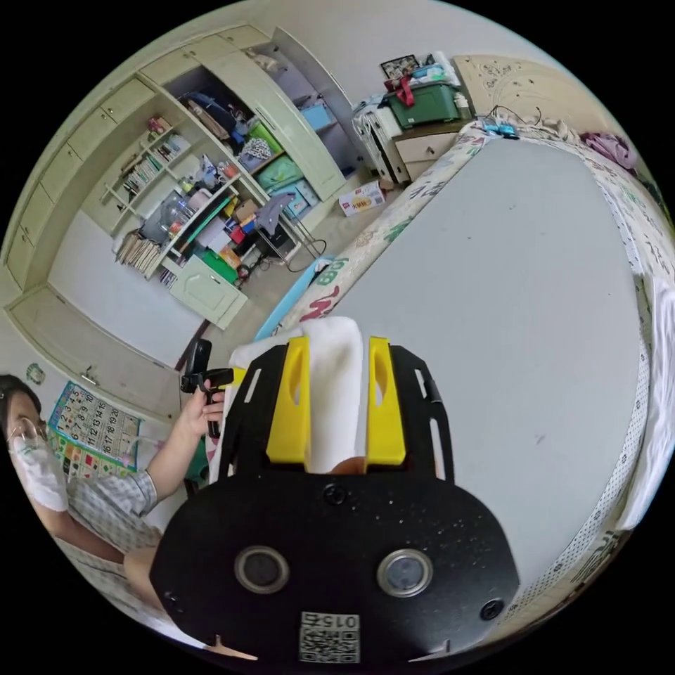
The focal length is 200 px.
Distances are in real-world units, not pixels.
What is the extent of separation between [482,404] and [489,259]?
0.622 feet

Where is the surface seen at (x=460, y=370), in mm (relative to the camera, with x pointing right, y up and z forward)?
(119, -29, 170)

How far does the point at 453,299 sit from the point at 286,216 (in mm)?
1766

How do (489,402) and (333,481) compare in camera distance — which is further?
(489,402)

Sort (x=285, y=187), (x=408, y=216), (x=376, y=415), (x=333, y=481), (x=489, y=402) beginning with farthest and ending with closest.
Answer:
(x=285, y=187) > (x=408, y=216) > (x=489, y=402) > (x=376, y=415) > (x=333, y=481)

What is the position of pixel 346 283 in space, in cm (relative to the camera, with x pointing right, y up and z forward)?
(1.5, 10.5, 34.9)

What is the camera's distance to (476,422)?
0.141m

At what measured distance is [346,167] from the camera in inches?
67.47

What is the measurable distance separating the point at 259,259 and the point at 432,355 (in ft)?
7.176

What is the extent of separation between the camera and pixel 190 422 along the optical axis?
0.964 ft

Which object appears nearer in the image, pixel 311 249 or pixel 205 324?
pixel 311 249

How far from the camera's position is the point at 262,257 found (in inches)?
75.11

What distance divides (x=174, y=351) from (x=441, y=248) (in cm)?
263.9

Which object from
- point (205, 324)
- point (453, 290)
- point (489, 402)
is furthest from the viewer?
point (205, 324)

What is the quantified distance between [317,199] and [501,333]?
2060 millimetres

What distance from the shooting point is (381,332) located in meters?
0.237

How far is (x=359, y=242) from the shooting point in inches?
16.45

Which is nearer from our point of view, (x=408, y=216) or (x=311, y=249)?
(x=408, y=216)

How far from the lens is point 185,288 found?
4.273ft

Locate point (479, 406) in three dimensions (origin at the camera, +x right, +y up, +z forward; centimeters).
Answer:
(12.7, -5.9, 14.6)

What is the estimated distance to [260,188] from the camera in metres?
1.265

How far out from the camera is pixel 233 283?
1.782m

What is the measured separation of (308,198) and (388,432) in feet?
6.909
